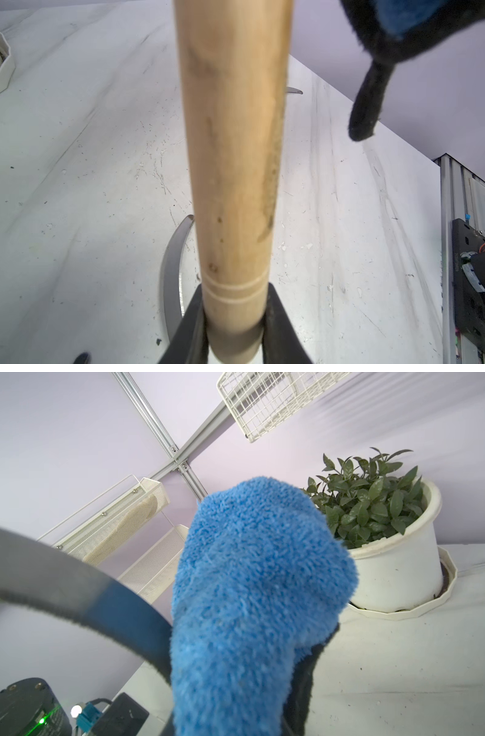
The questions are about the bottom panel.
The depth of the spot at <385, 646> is 12.4 in.
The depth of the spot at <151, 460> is 26.3 in.
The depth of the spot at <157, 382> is 21.7 in.
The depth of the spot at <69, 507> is 21.1 in.
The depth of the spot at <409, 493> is 10.7 in.
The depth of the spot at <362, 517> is 10.8 in.
